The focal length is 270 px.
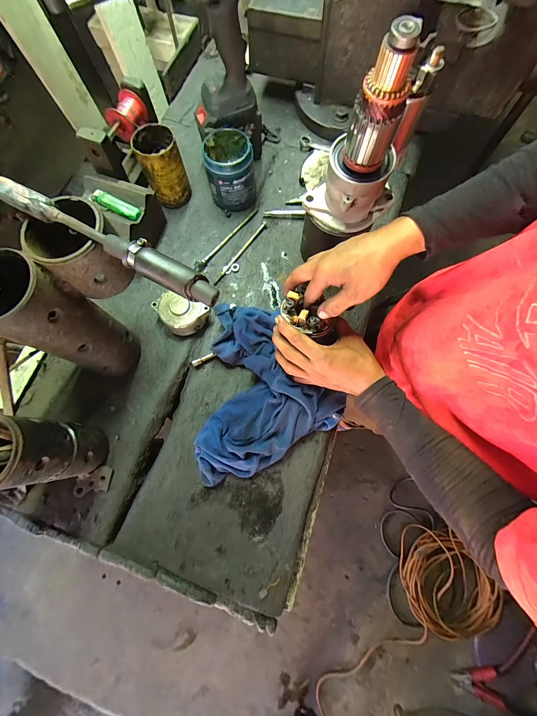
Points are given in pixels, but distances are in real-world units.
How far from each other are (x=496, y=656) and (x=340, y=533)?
0.676 meters

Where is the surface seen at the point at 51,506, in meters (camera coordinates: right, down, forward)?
(-0.347, 0.237, 0.437)

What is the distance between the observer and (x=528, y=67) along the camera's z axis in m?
0.468

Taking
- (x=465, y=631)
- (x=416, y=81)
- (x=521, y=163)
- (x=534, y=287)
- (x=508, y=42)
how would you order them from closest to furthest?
(x=534, y=287), (x=521, y=163), (x=416, y=81), (x=508, y=42), (x=465, y=631)

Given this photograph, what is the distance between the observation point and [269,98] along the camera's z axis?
2.179 feet

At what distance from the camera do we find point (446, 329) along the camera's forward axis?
0.952ft

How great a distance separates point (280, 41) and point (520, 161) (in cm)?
56.4

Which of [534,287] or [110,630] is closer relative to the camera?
[534,287]

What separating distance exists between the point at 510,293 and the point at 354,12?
0.582m

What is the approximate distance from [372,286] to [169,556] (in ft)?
1.583

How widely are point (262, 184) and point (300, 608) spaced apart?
1.474 meters

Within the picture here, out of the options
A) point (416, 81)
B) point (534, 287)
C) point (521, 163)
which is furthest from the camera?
point (416, 81)

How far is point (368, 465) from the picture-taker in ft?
4.043

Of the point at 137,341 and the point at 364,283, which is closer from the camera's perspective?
the point at 364,283

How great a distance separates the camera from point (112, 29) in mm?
610

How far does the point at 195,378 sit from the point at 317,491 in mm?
288

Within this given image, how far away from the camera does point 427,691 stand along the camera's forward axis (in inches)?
40.02

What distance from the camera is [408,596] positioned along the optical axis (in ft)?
3.530

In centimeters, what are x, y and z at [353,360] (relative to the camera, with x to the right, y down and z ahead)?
(11.7, 0.3, 37.5)

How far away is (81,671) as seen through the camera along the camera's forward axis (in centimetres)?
106.7

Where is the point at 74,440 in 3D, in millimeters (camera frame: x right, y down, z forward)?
(-268, 114, 380)

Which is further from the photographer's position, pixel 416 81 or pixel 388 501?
pixel 388 501

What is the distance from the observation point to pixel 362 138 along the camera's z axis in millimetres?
305
